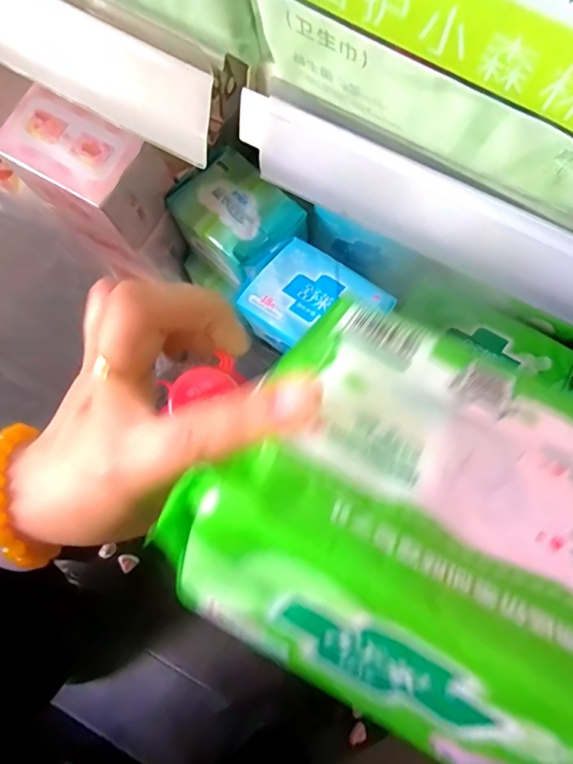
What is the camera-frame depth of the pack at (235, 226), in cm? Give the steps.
Opposite edges: (190, 175), (261, 269)
Actual size parallel to the image plane: about 9.6 cm
Apparent size = sqrt((261 - 190)^2 + (269 - 175)^2) = 118 px
Focal length: about 460 px
Distance = focal length * actual size / apparent size = 460 * 9.6 / 118 = 37.4 cm
